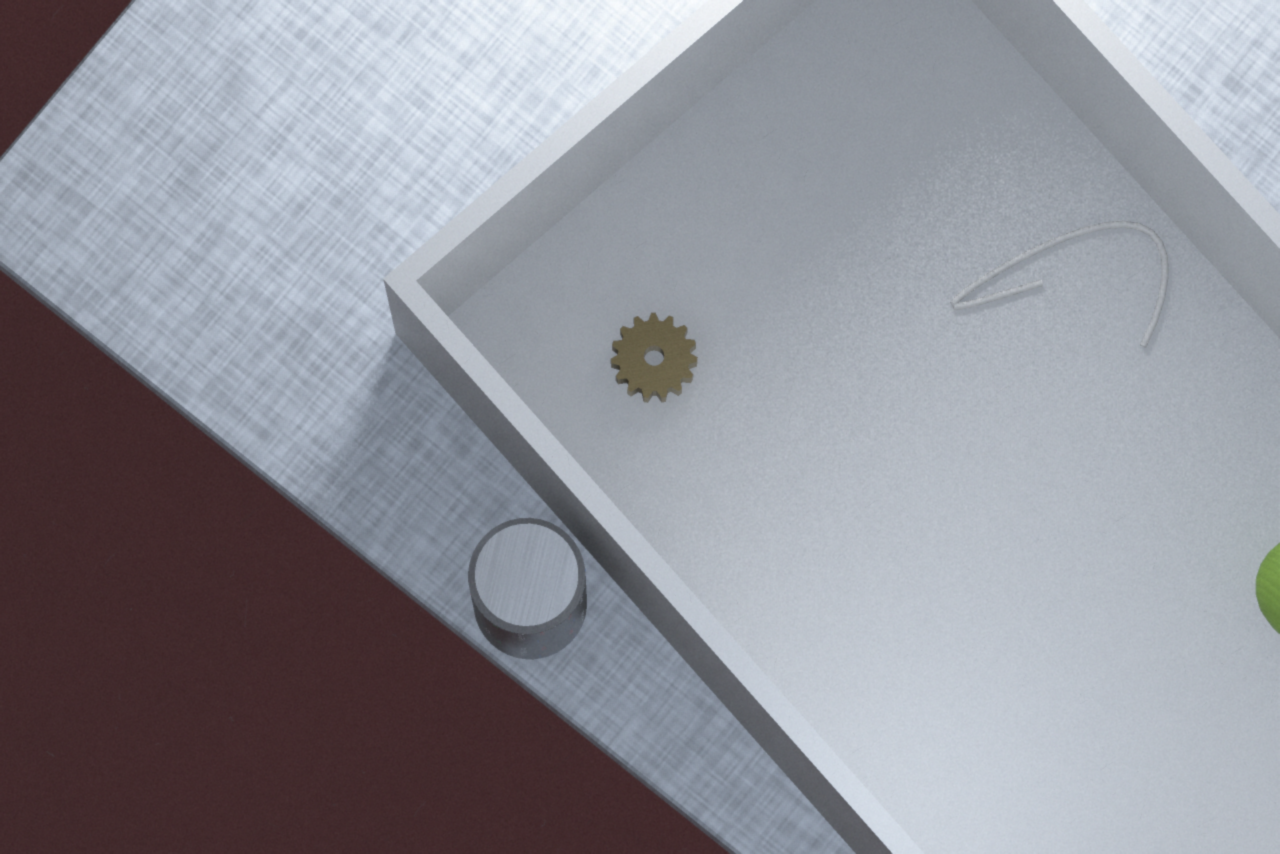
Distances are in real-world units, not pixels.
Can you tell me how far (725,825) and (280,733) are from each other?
98.4cm

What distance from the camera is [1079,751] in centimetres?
334.0

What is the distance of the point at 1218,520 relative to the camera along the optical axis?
336.2 cm

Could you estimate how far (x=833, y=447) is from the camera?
3369mm

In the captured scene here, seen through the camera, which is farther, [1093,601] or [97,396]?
[97,396]

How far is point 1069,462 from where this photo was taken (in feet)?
11.05

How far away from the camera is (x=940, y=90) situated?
340.4 cm

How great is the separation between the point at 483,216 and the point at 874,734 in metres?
0.39

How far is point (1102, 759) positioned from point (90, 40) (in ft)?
4.32

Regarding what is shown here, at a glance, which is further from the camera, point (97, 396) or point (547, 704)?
point (97, 396)

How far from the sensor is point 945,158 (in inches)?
133.76

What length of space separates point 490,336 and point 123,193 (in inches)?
9.17

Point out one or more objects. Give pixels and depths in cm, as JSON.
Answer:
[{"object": "can", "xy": [528, 588], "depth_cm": 323.5}]

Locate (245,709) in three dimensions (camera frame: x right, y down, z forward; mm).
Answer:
(-292, 209, 4270)

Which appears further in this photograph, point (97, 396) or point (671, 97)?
point (97, 396)

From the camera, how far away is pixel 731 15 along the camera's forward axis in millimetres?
3254

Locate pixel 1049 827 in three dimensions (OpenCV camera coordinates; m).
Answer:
(0.236, 0.231, 3.332)

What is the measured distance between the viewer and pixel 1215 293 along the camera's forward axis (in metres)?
3.38
